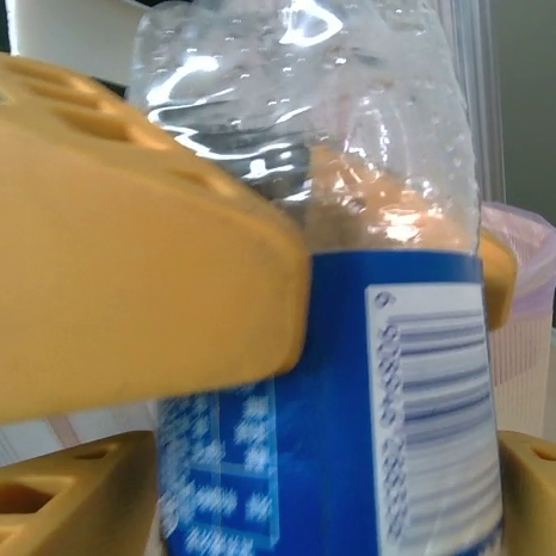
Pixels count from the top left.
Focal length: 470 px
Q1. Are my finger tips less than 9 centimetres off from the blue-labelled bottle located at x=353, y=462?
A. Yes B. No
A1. A

